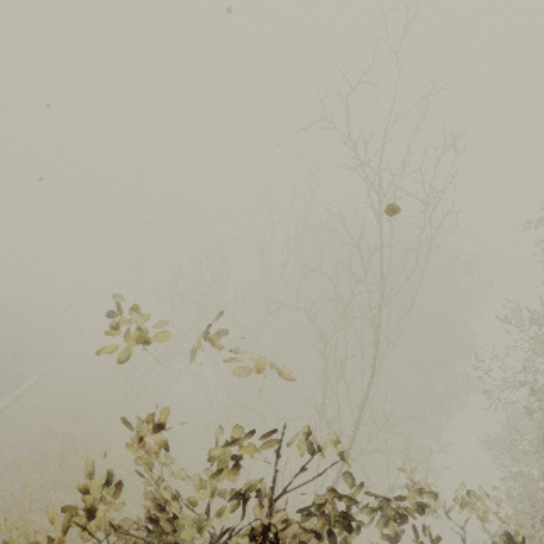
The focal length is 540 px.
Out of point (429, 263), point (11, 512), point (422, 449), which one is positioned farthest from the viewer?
point (429, 263)

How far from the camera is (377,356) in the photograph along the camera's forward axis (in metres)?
14.0

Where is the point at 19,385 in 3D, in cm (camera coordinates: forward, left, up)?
(2074, 1043, -474)

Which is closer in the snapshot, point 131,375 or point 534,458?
point 534,458

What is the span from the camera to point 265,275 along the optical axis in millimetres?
27573

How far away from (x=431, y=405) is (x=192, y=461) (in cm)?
1306

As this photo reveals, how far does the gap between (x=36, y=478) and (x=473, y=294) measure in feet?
87.9

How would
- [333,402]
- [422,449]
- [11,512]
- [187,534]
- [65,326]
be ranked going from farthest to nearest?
1. [65,326]
2. [333,402]
3. [422,449]
4. [11,512]
5. [187,534]

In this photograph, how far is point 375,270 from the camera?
29645 millimetres

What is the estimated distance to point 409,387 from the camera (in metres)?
28.4

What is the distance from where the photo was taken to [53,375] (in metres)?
26.0

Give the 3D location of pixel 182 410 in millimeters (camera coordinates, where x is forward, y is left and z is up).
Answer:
(33302, 5813, -8968)

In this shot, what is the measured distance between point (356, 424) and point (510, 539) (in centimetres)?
957

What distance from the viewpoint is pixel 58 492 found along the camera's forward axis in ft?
40.6

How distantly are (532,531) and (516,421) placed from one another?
1480cm

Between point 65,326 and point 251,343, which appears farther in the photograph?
point 65,326

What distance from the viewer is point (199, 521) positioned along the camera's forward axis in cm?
323

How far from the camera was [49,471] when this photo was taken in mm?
13501

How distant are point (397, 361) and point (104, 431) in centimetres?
1654

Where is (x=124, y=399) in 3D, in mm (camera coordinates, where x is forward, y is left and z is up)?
(25049, 7203, -6250)

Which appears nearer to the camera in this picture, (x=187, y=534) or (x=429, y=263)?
(x=187, y=534)
